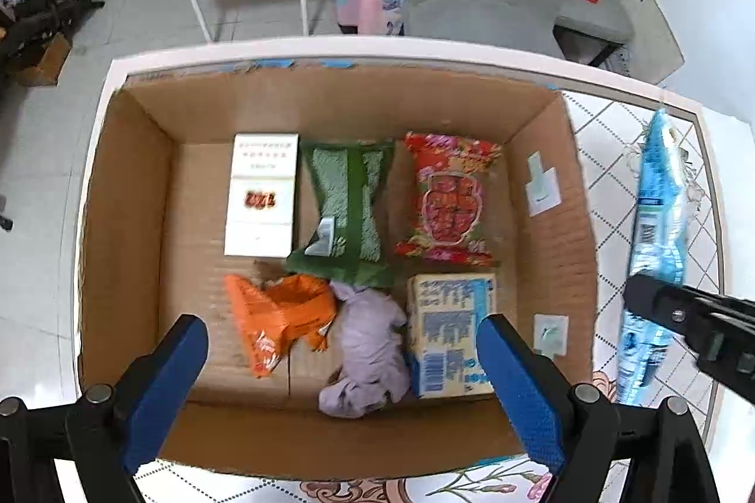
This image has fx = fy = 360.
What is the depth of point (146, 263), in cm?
27.5
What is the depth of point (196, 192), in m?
0.31
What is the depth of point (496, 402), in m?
0.26
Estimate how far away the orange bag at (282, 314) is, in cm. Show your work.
True span ~ 7.6 cm
Edge pixels: (236, 328), (336, 300)
Span in the image = sqrt((336 - 236)**2 + (328 - 300)**2) = 104 px
Distance from the camera = focal length * true span / span in the image = 360 * 7.6 / 104 = 26.3 cm
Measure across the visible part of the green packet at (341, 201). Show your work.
True span ~ 11.6 cm
Edge pixels: (340, 281), (342, 143)
Span in the image = sqrt((342 - 340)**2 + (281 - 143)**2) = 138 px
